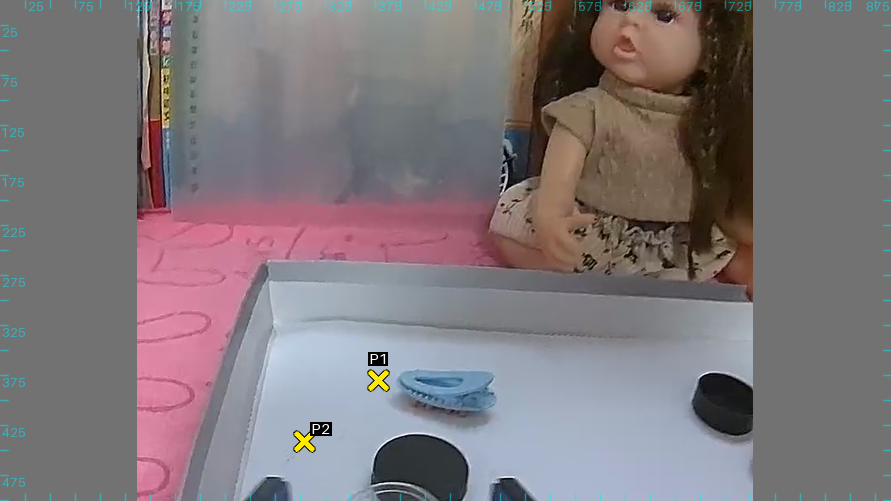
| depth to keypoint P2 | 212 millimeters |
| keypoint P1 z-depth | 250 millimeters |
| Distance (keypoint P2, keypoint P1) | 47 millimeters |
